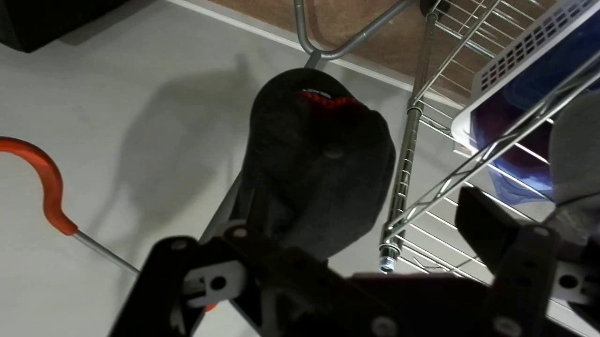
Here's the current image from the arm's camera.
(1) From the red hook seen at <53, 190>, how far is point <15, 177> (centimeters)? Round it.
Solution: 54 centimeters
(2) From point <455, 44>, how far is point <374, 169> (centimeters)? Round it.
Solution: 93 centimeters
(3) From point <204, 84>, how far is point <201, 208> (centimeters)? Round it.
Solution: 44 centimeters
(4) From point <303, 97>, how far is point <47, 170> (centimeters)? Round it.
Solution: 26 centimeters
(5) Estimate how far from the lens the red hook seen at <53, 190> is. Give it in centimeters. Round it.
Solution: 35 centimeters
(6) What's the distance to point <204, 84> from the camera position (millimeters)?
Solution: 1055 millimeters
